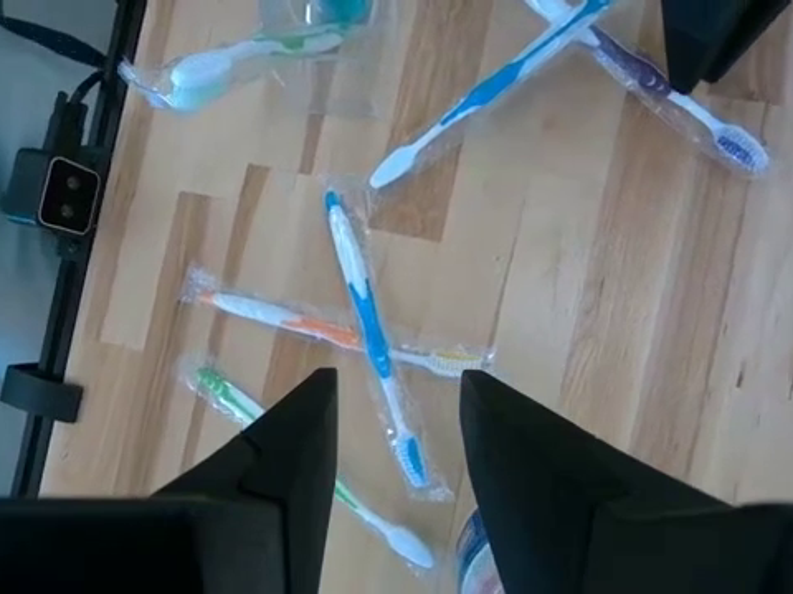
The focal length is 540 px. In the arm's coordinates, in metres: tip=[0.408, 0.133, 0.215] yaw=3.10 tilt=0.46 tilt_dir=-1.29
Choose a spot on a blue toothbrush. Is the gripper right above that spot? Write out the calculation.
Blue toothbrush: pixel (346, 246)
Where the gripper would land: (423, 356)
Error right in the image: about -0.046 m
Error up in the image: about 0.067 m
Image right, in the arm's axes = (cos(yaw), sin(yaw)) = (cos(3.10), sin(3.10)) = (-0.999, 0.042)
Image up, in the arm's axes = (-sin(yaw), cos(yaw)) = (-0.042, -0.999)
Move = error right * image right + error up * image up = -0.046 * (-0.999, 0.042) + 0.067 * (-0.042, -0.999) = (0.043, -0.069) m
Target = tip + move = (0.408, 0.133) + (0.043, -0.069) = (0.451, 0.064) m
Length of the move = sqrt(0.043^2 + (-0.069)^2) = 0.081 m
Lined up (within 0.02 m)? 0.081 >= 0.02, so no
